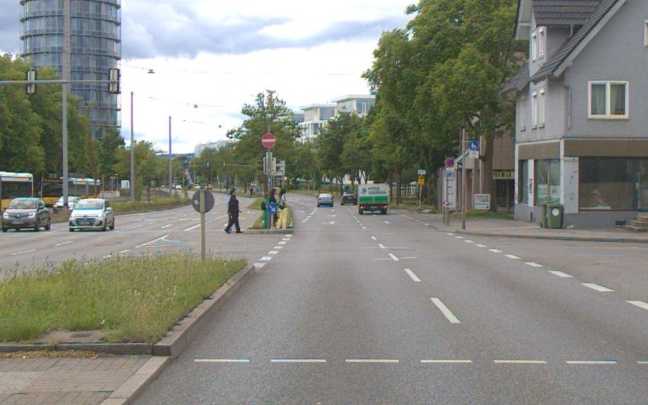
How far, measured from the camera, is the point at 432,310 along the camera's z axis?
14.1 meters

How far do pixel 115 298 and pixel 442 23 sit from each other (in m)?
50.2

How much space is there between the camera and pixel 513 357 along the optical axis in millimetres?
10239

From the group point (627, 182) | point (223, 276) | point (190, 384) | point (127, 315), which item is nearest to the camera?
point (190, 384)

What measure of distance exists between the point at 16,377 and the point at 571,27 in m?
40.7

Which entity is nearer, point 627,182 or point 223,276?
point 223,276

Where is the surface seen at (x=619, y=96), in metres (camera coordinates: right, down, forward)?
(12.32, -4.20, 43.68)

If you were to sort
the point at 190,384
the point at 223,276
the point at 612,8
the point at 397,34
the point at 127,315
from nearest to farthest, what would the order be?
1. the point at 190,384
2. the point at 127,315
3. the point at 223,276
4. the point at 612,8
5. the point at 397,34

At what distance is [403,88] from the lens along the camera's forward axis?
61.3 m

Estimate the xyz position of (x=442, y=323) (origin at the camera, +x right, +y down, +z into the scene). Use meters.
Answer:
(1.42, 1.39, 12.68)

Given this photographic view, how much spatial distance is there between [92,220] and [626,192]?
23.9 metres

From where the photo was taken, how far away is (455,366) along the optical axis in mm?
9593

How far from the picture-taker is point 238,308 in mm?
14131

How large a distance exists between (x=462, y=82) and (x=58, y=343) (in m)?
49.4

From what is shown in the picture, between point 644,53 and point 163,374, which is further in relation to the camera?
point 644,53

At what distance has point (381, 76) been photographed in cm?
6294

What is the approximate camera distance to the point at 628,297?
1621cm

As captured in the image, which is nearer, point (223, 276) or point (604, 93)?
point (223, 276)

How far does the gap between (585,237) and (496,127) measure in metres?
24.4

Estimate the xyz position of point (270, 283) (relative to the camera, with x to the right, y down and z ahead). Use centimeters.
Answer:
(-88, 129, 1768)

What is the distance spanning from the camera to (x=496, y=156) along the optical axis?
244 feet

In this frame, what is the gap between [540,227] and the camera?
43759mm

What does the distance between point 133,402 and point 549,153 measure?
133 ft
